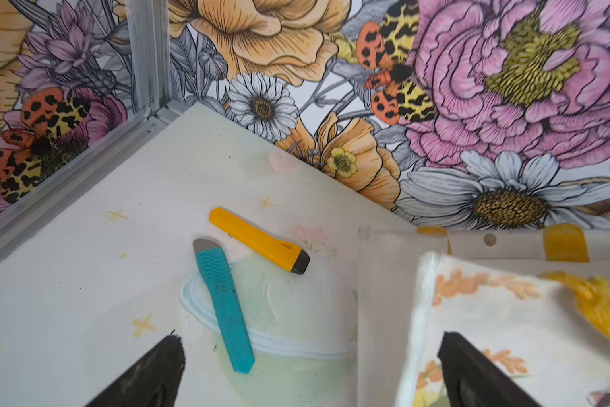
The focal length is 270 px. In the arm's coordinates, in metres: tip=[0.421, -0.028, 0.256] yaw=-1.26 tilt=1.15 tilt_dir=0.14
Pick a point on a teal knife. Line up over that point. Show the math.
Teal knife: pixel (210, 256)
Where the gripper would land: (231, 396)
Error right in the picture: about -0.051 m
Error up in the picture: about 0.133 m
Picture right, in the arm's axes = (cos(yaw), sin(yaw)) = (cos(-1.26), sin(-1.26)) = (0.306, -0.952)
Picture up, in the arm's axes = (-sin(yaw), cos(yaw)) = (0.952, 0.306)
Move = error right * picture right + error up * picture up = -0.051 * (0.306, -0.952) + 0.133 * (0.952, 0.306) = (0.111, 0.089) m
New position = tip + move = (0.421, -0.028) + (0.111, 0.089) = (0.532, 0.061) m
Length of the move = sqrt(0.111^2 + 0.089^2) = 0.142 m
Lined up before moving (within 0.02 m)? 0.142 >= 0.02, so no
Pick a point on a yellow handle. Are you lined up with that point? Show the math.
Yellow handle: pixel (281, 253)
Where the gripper would land: (231, 396)
Error right in the picture: about 0.037 m
Error up in the picture: about 0.152 m
Picture right, in the arm's axes = (cos(yaw), sin(yaw)) = (cos(-1.26), sin(-1.26)) = (0.306, -0.952)
Picture up, in the arm's axes = (-sin(yaw), cos(yaw)) = (0.952, 0.306)
Move = error right * picture right + error up * picture up = 0.037 * (0.306, -0.952) + 0.152 * (0.952, 0.306) = (0.156, 0.011) m
New position = tip + move = (0.421, -0.028) + (0.156, 0.011) = (0.577, -0.017) m
Length of the move = sqrt(0.156^2 + 0.011^2) = 0.156 m
Lined up (within 0.02 m)? 0.156 >= 0.02, so no
